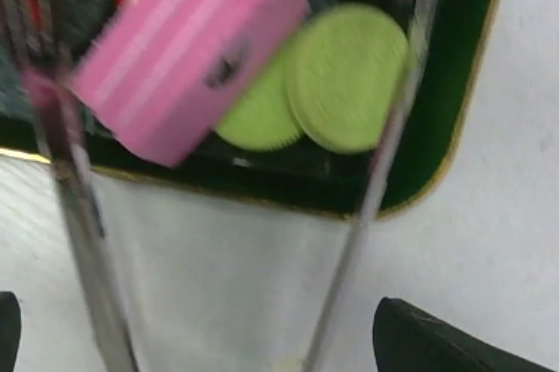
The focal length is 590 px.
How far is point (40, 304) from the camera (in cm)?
21.8
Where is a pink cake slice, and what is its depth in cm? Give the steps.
Position in the image: (178, 54)
Opposite edges: (138, 1), (246, 86)
Span in pixels = √((246 − 138)² + (86 − 1)²) = 137 px
Actual span ≈ 3.9 cm
Depth = focal length × actual span ÷ span in pixels = 590 × 3.9 ÷ 137 = 16.8 cm
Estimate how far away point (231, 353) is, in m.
0.22
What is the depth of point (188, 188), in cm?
18.8
